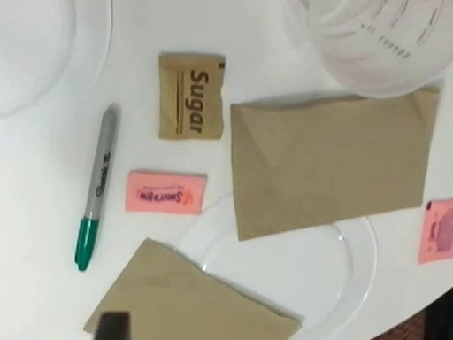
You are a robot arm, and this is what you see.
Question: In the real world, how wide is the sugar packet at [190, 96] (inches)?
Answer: roughly 1.8 inches

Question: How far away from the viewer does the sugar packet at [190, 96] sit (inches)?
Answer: 18.5 inches or so.

